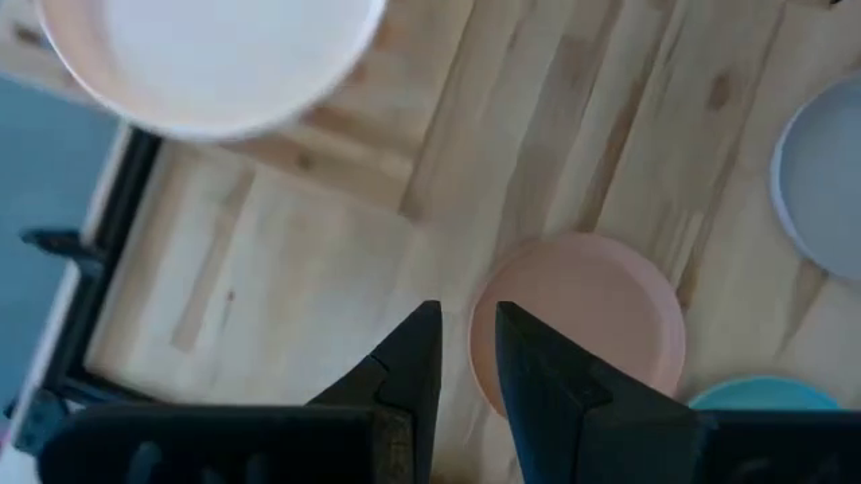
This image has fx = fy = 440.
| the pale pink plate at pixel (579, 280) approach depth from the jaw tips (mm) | 267 |
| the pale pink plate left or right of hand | right |
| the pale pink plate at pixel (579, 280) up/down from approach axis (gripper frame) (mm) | down by 109 |
